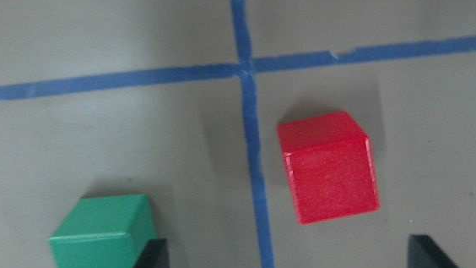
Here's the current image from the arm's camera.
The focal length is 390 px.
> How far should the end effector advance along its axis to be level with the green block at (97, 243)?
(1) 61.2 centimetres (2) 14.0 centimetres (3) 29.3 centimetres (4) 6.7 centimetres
(4) 6.7 centimetres
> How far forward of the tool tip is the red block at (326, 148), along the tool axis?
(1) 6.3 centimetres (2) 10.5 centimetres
(1) 6.3 centimetres
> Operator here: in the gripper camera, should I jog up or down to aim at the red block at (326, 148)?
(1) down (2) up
(2) up
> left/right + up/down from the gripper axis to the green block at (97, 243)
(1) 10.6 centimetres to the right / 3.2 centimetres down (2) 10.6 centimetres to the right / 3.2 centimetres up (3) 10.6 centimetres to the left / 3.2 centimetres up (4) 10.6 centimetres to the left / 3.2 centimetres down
(4) 10.6 centimetres to the left / 3.2 centimetres down
